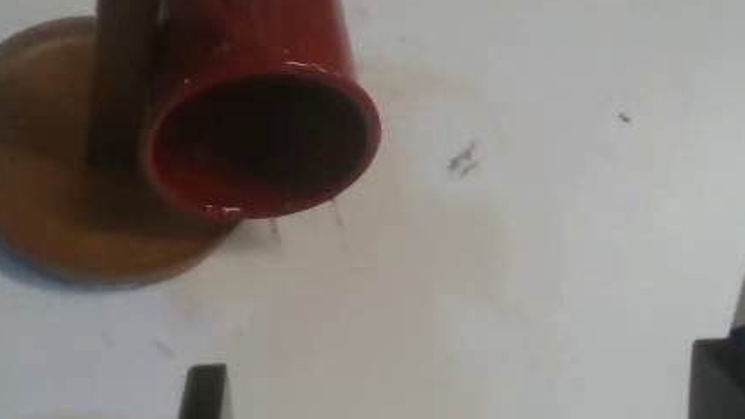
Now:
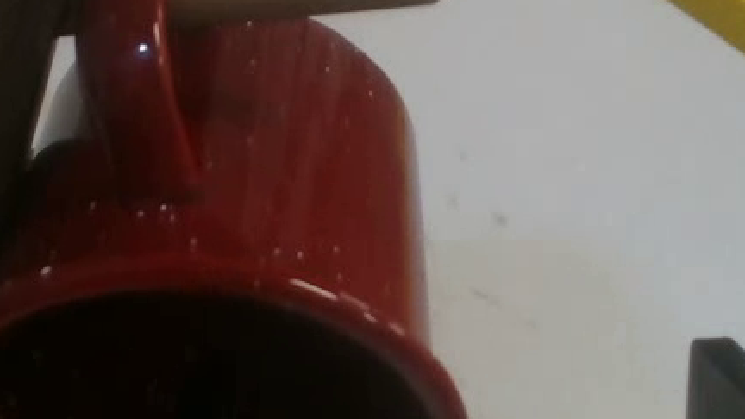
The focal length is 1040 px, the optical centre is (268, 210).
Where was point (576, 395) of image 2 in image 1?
[471, 88]
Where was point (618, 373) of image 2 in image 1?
[497, 69]
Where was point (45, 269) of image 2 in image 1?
[181, 80]
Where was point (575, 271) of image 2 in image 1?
[466, 11]
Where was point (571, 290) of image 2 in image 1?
[465, 24]
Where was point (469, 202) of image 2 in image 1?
out of view
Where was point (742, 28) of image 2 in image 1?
out of view
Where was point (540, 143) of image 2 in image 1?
out of view
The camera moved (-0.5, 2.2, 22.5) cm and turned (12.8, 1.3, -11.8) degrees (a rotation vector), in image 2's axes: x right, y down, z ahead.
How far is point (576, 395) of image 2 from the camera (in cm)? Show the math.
In image 1: (471, 88)
Lens distortion: small
Corrected for the turn = (471, 88) rotated by (-12.8, -1.3, 11.8) degrees = (444, 361)
Parallax in x = 444 - 576 = -132 px
Pixels from centre = 444 - 268 = 176 px
Depth = (focal length * move right - pixels from centre * move ahead) / parallax = (1040 * (-0.5) - 176 * 22.5) / (-132) = (-520 - 3960) / (-132) = -4480 / (-132) = 33.9 cm
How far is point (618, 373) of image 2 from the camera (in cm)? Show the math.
In image 1: (497, 69)
Lens distortion: small
Corrected for the turn = (497, 69) rotated by (-12.8, -1.3, 11.8) degrees = (472, 348)
Parallax in x = 472 - 618 = -146 px
Pixels from centre = 472 - 268 = 204 px
Depth = (focal length * move right - pixels from centre * move ahead) / parallax = (1040 * (-0.5) - 204 * 22.5) / (-146) = (-520 - 4590) / (-146) = -5110 / (-146) = 35.0 cm
